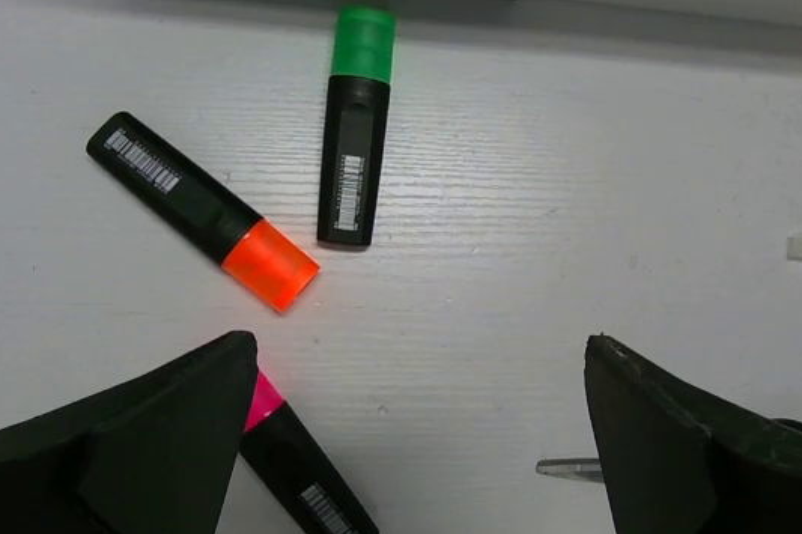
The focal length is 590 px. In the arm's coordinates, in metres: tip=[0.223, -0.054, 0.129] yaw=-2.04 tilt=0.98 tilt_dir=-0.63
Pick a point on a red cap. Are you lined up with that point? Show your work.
Red cap: pixel (267, 263)
Spot straight below the gripper: (364, 338)
Offset right in the image ≈ -0.043 m
Offset up in the image ≈ 0.031 m
Image right, in the arm's axes = (cos(yaw), sin(yaw)) = (cos(-2.04), sin(-2.04)) = (-0.452, -0.892)
Image up, in the arm's axes = (-sin(yaw), cos(yaw)) = (0.892, -0.452)
Move = offset right × image right + offset up × image up = -0.043 × (-0.452, -0.892) + 0.031 × (0.892, -0.452) = (0.047, 0.024) m
New position = tip + move = (0.223, -0.054) + (0.047, 0.024) = (0.270, -0.030) m
Length of the move = √(0.047² + 0.024²) = 0.053 m
Lined up (within 0.02 m)? 0.053 ≥ 0.02, so no
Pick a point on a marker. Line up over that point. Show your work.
Marker: pixel (241, 241)
Spot straight below the gripper: (364, 338)
Offset right in the image ≈ -0.053 m
Offset up in the image ≈ 0.039 m
Image right, in the arm's axes = (cos(yaw), sin(yaw)) = (cos(-2.04), sin(-2.04)) = (-0.452, -0.892)
Image up, in the arm's axes = (-sin(yaw), cos(yaw)) = (0.892, -0.452)
Move = offset right × image right + offset up × image up = -0.053 × (-0.452, -0.892) + 0.039 × (0.892, -0.452) = (0.059, 0.030) m
New position = tip + move = (0.223, -0.054) + (0.059, 0.030) = (0.282, -0.024) m
Length of the move = √(0.059² + 0.030²) = 0.066 m
Lined up to begin with (within 0.02 m)? 0.066 ≥ 0.02, so no
